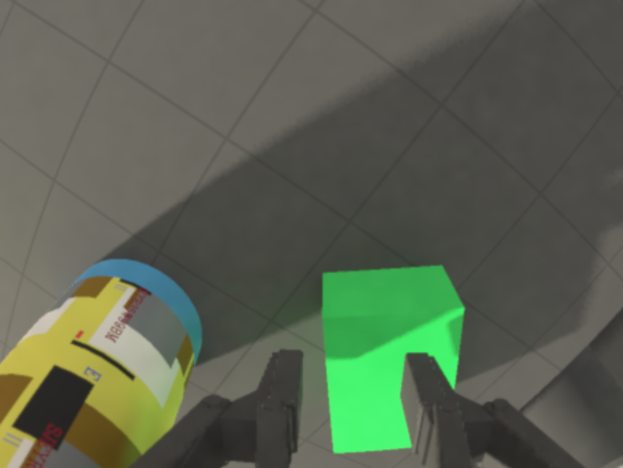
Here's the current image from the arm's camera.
The estimated distance from the block located at (379, 345) to the bottle located at (57, 419) is 4.0 inches.
Looking at the block located at (379, 345) and the point at (235, 358), the camera sits closer to the block located at (379, 345).
Comparing the point at (174, 52) and the bottle located at (57, 419), the smaller distance from the camera belongs to the bottle located at (57, 419).
The camera sees the point at (355, 427) at a depth of 6.2 inches.
Seen from the camera, of the point at (254, 129) and the point at (300, 295) the further one is the point at (300, 295).
From where the picture was taken, the point at (373, 21) is about 5.1 inches away.
